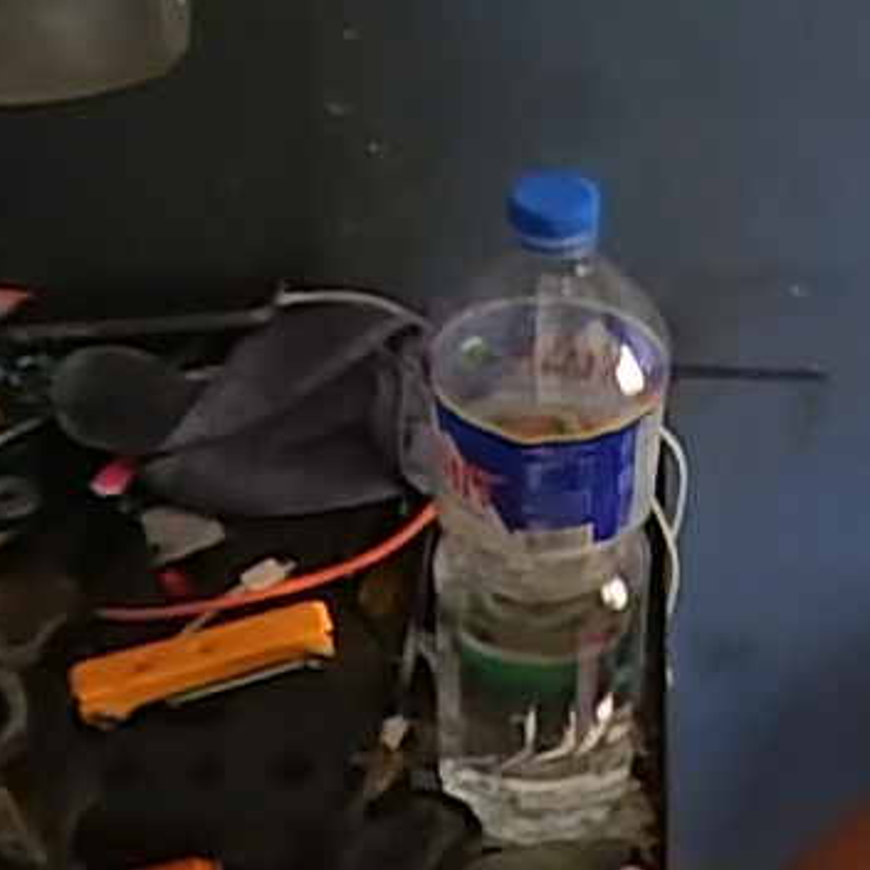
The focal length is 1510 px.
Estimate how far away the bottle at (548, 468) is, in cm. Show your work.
Opposite edges: (548, 172), (548, 842)
Real size ≈ 27.3 cm
Size in the image = 842 − 172 = 670 px
Distance = focal length × real size / size in the image = 1510 × 27.3 / 670 = 61.5 cm
